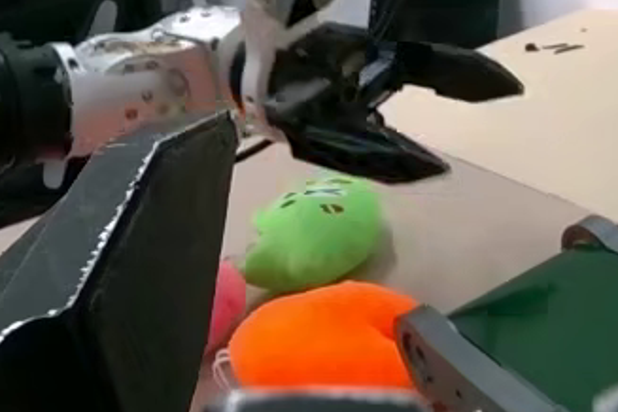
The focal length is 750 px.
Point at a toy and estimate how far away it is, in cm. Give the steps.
Pixel: (320, 233)
Edge pixels: (242, 274), (379, 201)
Size in pixels = sqrt((379 - 242)^2 + (274 - 201)^2) = 155 px
True size ≈ 10.0 cm
Depth = focal length * true size / size in pixels = 750 * 10.0 / 155 = 48.4 cm
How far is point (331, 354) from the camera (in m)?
0.35
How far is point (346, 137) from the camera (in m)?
0.37
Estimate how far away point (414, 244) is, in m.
0.51
